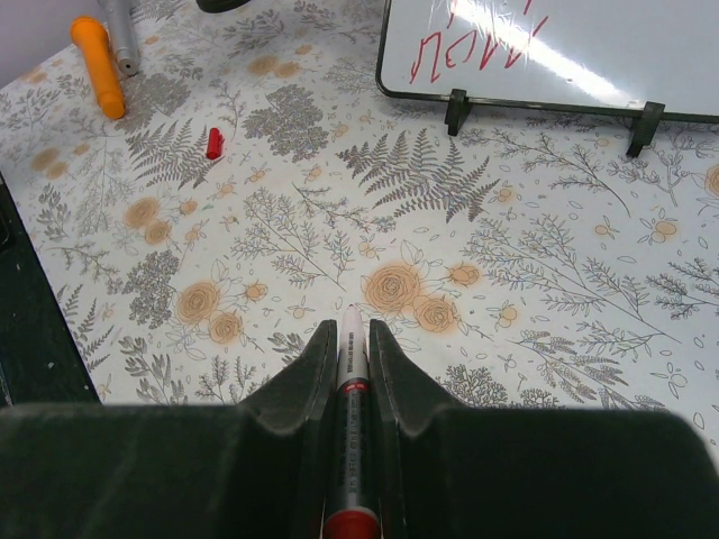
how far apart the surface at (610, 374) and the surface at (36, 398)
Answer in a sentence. The direct distance between the surface at (610, 374) and the surface at (36, 398) works out to 45.2 cm.
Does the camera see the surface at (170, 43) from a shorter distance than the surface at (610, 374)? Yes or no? no
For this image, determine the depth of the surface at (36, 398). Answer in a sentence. The depth at the surface at (36, 398) is 37.7 cm.
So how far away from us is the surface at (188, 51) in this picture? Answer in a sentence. The surface at (188, 51) lies at roughly 60.9 cm from the camera.
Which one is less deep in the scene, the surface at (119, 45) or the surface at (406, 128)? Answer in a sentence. In this photo, of the surface at (119, 45) and the surface at (406, 128), the one closer to the camera is the surface at (406, 128).
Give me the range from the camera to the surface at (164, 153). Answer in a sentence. The distance from the camera to the surface at (164, 153) is 50.3 cm.
